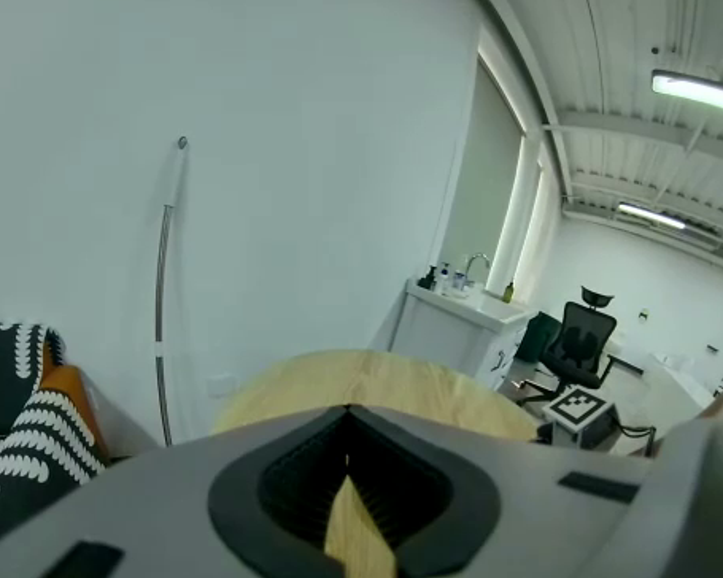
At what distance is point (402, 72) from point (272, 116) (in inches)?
24.18

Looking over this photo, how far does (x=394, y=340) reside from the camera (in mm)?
1251

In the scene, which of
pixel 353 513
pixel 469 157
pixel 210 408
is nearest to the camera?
pixel 353 513

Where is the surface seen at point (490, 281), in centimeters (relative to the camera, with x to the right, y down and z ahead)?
(142.5, -8.0, 250.1)

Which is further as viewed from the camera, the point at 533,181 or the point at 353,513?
the point at 533,181

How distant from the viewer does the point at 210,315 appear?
0.641 metres

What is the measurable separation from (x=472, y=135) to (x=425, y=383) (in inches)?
64.48

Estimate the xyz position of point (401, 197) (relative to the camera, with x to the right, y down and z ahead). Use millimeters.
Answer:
(172, -391, 987)

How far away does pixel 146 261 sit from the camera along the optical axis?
48.7 cm

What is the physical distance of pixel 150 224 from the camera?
1.537 ft

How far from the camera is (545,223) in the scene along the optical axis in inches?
123.35

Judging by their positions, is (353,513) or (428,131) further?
(428,131)

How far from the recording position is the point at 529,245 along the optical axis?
3.043m

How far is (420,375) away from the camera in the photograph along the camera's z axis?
0.529 meters

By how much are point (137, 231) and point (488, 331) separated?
1.208 metres

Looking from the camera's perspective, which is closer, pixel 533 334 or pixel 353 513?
pixel 353 513

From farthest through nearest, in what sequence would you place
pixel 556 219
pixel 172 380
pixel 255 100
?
pixel 556 219, pixel 172 380, pixel 255 100

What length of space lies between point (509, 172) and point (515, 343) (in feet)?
5.522

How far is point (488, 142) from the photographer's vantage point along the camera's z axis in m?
1.574

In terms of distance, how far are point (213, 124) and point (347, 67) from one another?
49.5 cm

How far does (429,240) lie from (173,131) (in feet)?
3.734

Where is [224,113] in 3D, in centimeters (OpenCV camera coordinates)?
(-35.2, -46.5, 49.1)

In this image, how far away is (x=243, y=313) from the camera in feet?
2.335
